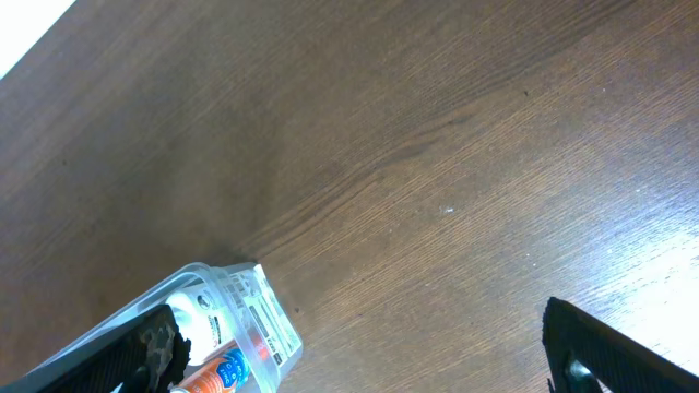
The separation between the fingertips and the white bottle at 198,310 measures 236 millimetres.
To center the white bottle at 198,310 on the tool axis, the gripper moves 122 millimetres left and 135 millimetres down.
